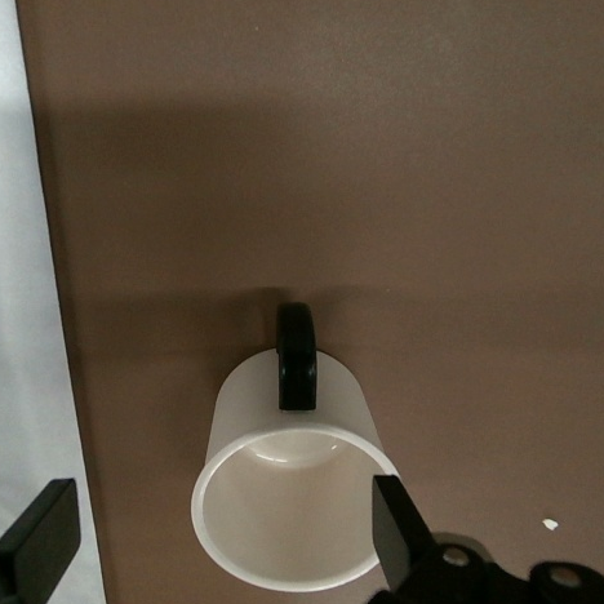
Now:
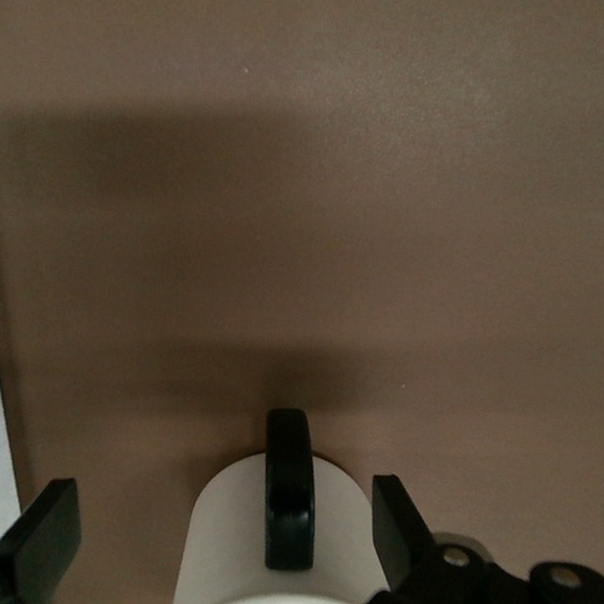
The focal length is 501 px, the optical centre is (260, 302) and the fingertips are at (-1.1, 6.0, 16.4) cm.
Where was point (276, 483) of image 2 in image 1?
[287, 348]
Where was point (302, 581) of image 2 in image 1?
[308, 416]
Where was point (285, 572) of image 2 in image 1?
[295, 411]
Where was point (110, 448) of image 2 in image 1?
[149, 355]
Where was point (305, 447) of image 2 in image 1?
[309, 326]
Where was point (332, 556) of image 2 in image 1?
[331, 406]
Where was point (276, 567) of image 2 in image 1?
[288, 408]
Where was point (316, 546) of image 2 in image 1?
[318, 399]
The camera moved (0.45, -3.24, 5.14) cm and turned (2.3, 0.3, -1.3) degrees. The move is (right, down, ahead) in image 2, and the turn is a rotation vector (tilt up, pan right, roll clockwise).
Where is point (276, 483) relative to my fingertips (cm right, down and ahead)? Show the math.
Match in image 1: (287, 348)
Lens distortion: small
Without the rotation = (287, 348) rotated by (-2.3, -0.3, 1.3) degrees = (283, 369)
Parallax in y = 369 - 483 = -114 px
Pixels from centre = 369 - 302 = 67 px
Depth = (focal length × move down - pixels from centre × move ahead) / parallax = (501 × (-3.24) - 67 × 5.14) / (-114) = (-1623.24 - 344.38) / (-114) = -1967.62 / (-114) = 17.3 cm
Right of the camera = (x - centre x) × depth / focal length = (276 - 260) × 17.3 / 501 = 0.6 cm
Down from the camera = (y - centre y) × depth / focal length = (483 - 302) × 17.3 / 501 = 6.3 cm
From the fingertips = (right, down, depth) - fingertips = (0.6, 6.3, 17.3) - (-1.1, 6.0, 16.4) = (1.7, 0.3, 0.9) cm
Between the fingers? maybe
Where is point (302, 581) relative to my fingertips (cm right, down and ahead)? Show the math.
Match in image 1: (308, 416)
Lens distortion: small
Without the rotation = (308, 416) rotated by (-2.3, -0.3, 1.3) degrees = (303, 438)
Parallax in y = 438 - 581 = -143 px
Pixels from centre = 438 - 302 = 136 px
Depth = (focal length × move down - pixels from centre × move ahead) / parallax = (501 × (-3.24) - 136 × 5.14) / (-143) = (-1623.24 - 699.04) / (-143) = -2322.28 / (-143) = 16.2 cm
Right of the camera = (x - centre x) × depth / focal length = (302 - 260) × 16.2 / 501 = 1.4 cm
Down from the camera = (y - centre y) × depth / focal length = (581 - 302) × 16.2 / 501 = 9.0 cm
From the fingertips = (right, down, depth) - fingertips = (1.4, 9.0, 16.2) - (-1.1, 6.0, 16.4) = (2.5, 3.0, -0.2) cm
Between the fingers? no
